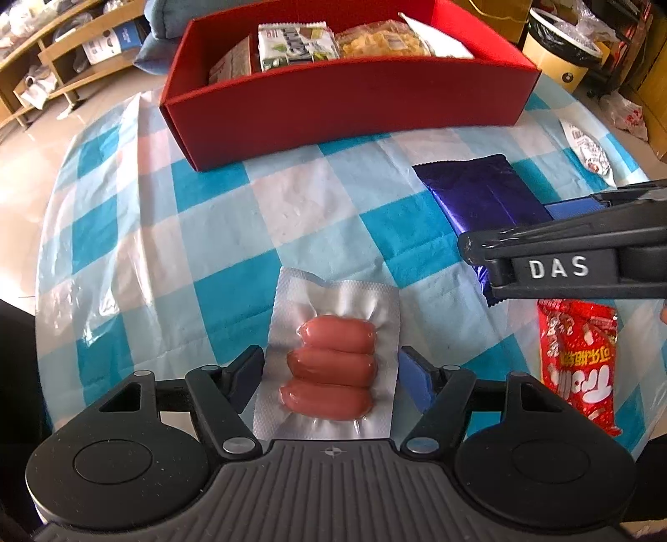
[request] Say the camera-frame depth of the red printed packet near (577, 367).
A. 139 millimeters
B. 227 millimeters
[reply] A. 139 millimeters
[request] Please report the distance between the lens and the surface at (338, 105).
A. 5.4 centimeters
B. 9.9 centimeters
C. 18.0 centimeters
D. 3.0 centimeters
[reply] C. 18.0 centimeters
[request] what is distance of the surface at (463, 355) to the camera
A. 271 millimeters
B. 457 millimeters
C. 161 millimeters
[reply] C. 161 millimeters
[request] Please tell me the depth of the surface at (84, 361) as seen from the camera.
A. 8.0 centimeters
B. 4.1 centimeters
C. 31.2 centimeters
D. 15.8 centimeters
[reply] D. 15.8 centimeters
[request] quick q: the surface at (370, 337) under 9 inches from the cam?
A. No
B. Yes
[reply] B. Yes
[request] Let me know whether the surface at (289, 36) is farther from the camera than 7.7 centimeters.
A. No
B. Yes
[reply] B. Yes
